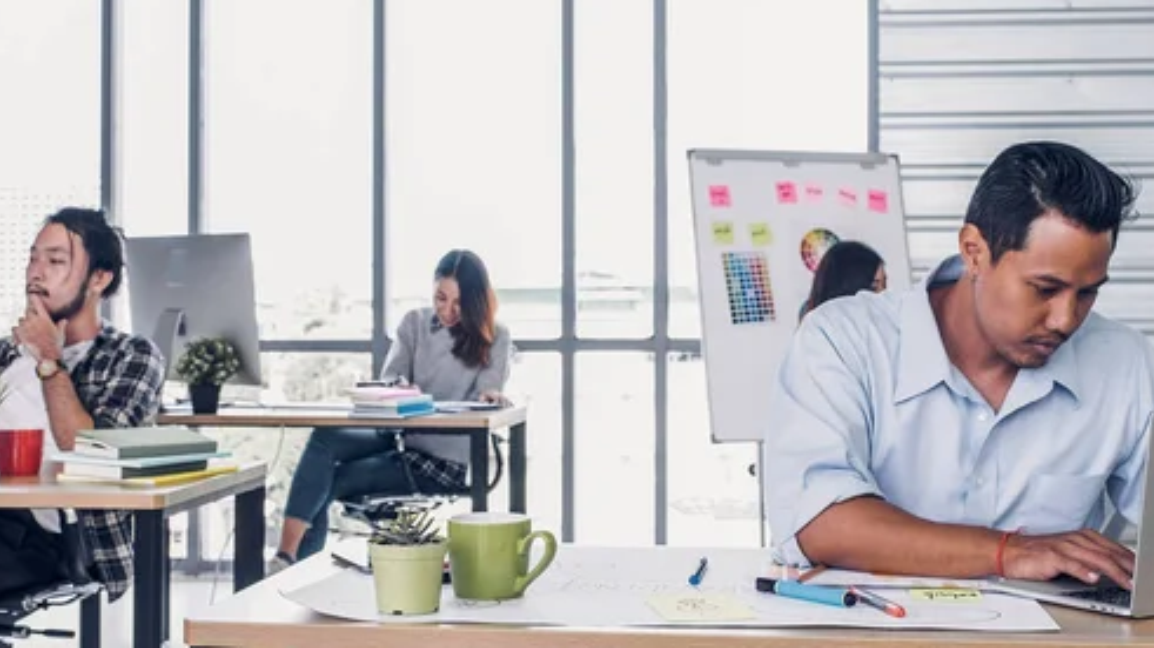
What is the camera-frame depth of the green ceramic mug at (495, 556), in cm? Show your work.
Edges: (447, 548), (558, 548)
Actual span across the line of sight ≈ 11.6 cm
Span in pixels = 558 - 447 = 111 px
Focal length ≈ 1570 px
Distance from the camera = focal length × actual span / span in pixels = 1570 × 11.6 / 111 = 164.1 cm
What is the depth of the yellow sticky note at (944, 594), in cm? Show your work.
Edges: (909, 594), (981, 594)
Actual span across the line of sight ≈ 7.8 cm
Span in pixels = 981 - 909 = 72 px
Distance from the camera = focal length × actual span / span in pixels = 1570 × 7.8 / 72 = 170.1 cm
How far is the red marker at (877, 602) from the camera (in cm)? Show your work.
Edges: (849, 589), (907, 615)
Actual span across the line of sight ≈ 6.5 cm
Span in pixels = √((907 - 849)² + (615 - 589)²) = 64 px
Distance from the camera = focal length × actual span / span in pixels = 1570 × 6.5 / 64 = 159.5 cm
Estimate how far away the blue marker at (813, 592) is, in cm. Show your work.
Edges: (755, 584), (858, 600)
Actual span across the line of sight ≈ 10.9 cm
Span in pixels = √((858 - 755)² + (600 - 584)²) = 104 px
Distance from the camera = focal length × actual span / span in pixels = 1570 × 10.9 / 104 = 164.5 cm
